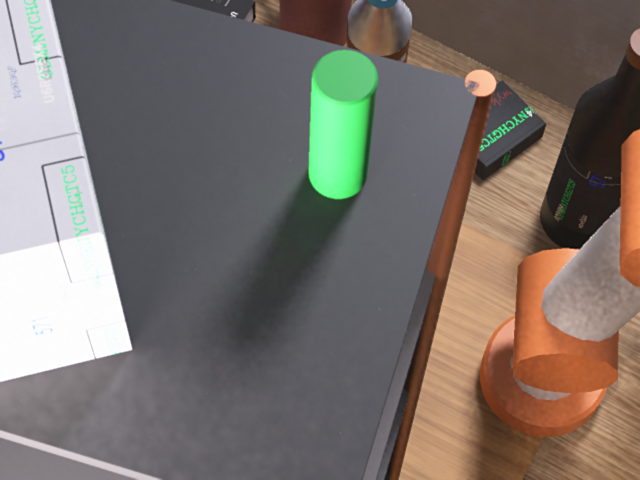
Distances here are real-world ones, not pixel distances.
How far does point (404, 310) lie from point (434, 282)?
0.215 m

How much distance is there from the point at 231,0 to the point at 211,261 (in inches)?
37.01

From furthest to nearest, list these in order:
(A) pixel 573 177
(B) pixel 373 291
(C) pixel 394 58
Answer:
(C) pixel 394 58 → (A) pixel 573 177 → (B) pixel 373 291

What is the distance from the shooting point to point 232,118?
0.592 metres

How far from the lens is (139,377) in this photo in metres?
0.540

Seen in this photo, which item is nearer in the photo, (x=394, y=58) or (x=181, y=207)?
(x=181, y=207)

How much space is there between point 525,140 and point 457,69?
0.386 feet

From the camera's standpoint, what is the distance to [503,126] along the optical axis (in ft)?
4.625

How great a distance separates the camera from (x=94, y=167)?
22.83 inches

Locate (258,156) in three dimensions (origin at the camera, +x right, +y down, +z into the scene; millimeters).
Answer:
(-25, -34, 584)

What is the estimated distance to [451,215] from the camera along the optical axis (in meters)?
0.697

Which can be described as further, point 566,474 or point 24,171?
point 566,474

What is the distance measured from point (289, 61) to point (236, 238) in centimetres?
8.6

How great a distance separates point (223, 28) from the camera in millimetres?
611

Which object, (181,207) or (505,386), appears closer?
(181,207)

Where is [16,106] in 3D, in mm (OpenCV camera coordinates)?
(-101, -45, 477)

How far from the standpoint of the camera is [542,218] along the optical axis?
1386 millimetres

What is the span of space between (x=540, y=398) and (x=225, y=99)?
0.743m

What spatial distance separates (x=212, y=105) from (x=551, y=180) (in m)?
0.789

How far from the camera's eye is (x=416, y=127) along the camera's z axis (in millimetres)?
592

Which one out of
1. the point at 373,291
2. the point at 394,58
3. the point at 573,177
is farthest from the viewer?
the point at 394,58

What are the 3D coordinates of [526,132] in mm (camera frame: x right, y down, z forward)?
(203, -106, 1407)

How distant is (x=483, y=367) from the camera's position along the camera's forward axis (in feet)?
4.235
